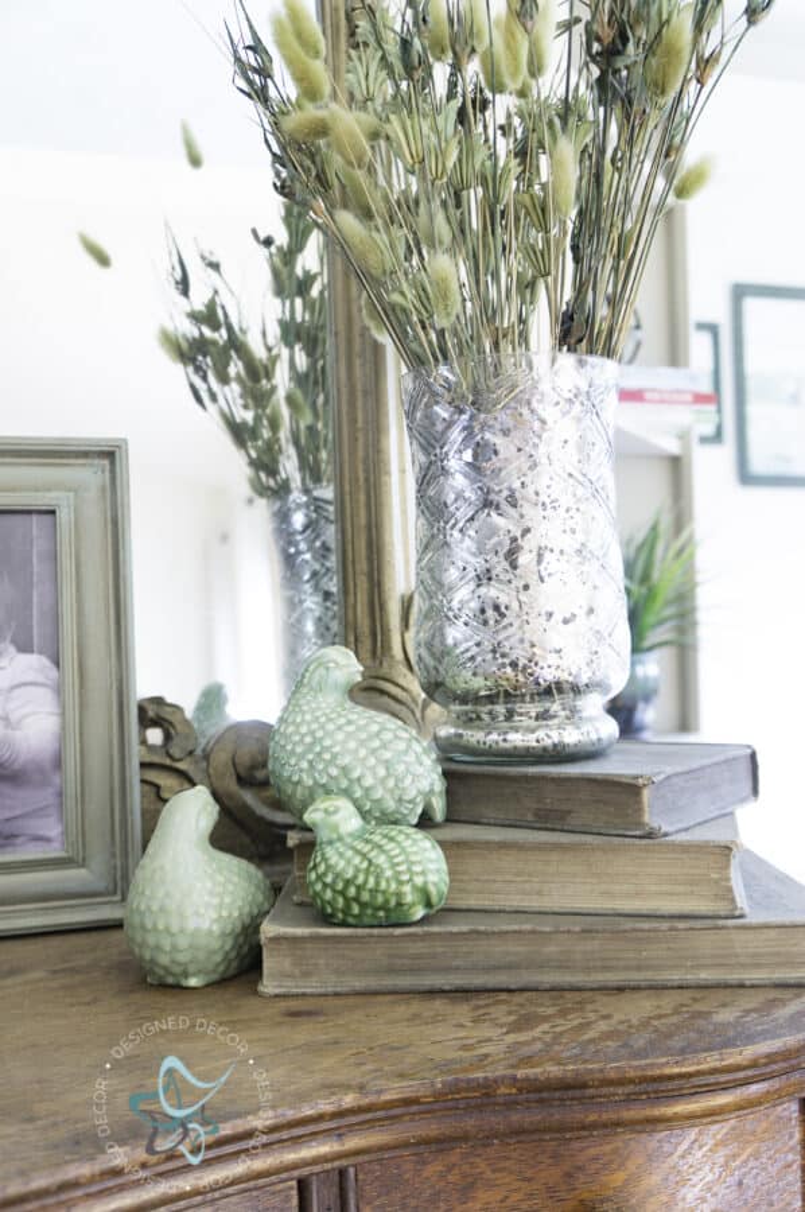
<question>Where along the depth axis is the small green bird figurine at column 194, row 900, counting from the camera?
(A) 54 centimeters (B) 90 centimeters</question>
<answer>(B)</answer>
<question>How far does the spot at pixel column 632, row 804 sit from the vase base at column 527, row 735?
(A) 6 centimeters (B) 14 centimeters (C) 9 centimeters (D) 23 centimeters</question>
<answer>(C)</answer>
<question>From this vantage point, how far off is the mercury glass vase at column 517, row 556?
(A) 158 centimeters (B) 96 centimeters</question>
<answer>(B)</answer>
<question>How far away does the vase base at column 527, row 735 sit from the point where this was shot?
(A) 50 centimeters (B) 96 centimeters (C) 26 centimeters</question>
<answer>(B)</answer>
